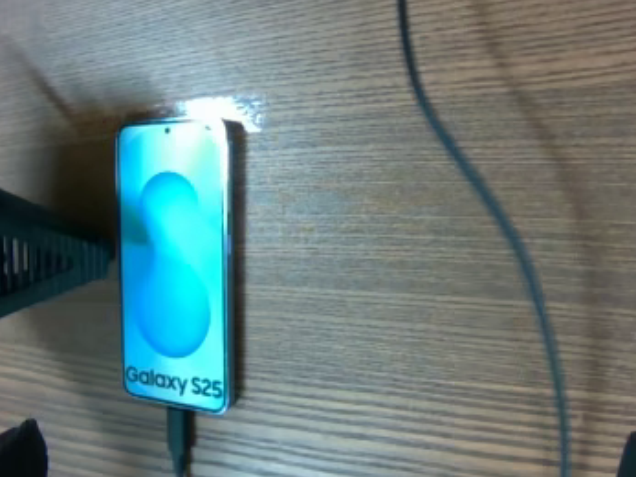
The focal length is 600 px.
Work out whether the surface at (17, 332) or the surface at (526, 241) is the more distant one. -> surface at (17, 332)
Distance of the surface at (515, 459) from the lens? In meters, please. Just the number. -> 0.240
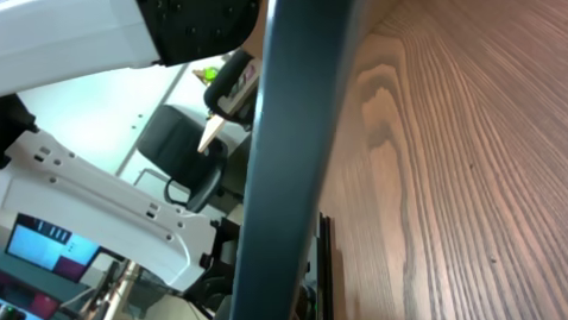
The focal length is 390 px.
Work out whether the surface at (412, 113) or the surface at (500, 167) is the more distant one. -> surface at (412, 113)
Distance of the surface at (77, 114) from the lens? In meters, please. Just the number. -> 2.689
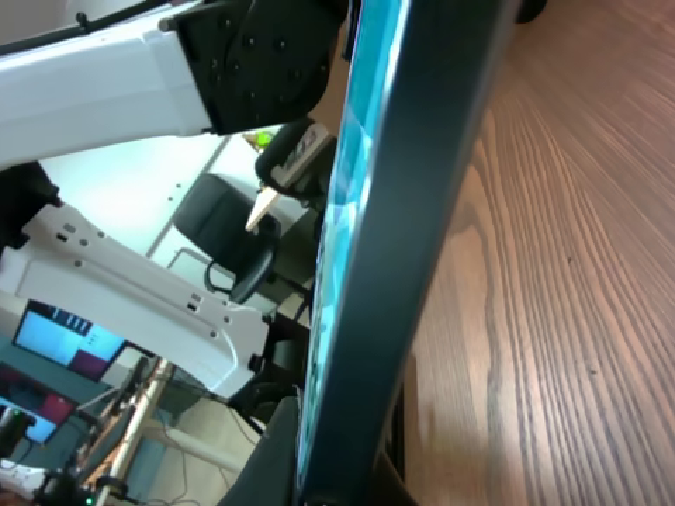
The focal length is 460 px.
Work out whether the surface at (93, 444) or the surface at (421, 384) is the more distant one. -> surface at (93, 444)
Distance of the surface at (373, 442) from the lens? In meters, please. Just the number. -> 0.054
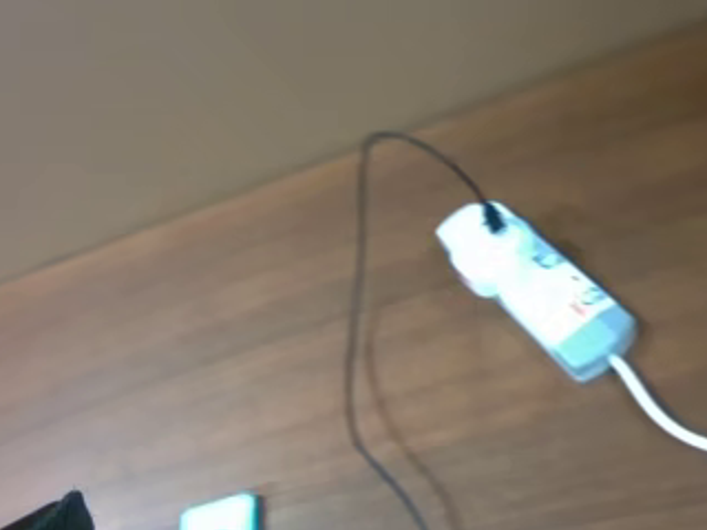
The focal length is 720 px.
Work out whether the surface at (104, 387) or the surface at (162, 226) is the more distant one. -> surface at (162, 226)
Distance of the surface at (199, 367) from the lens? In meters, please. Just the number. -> 0.722
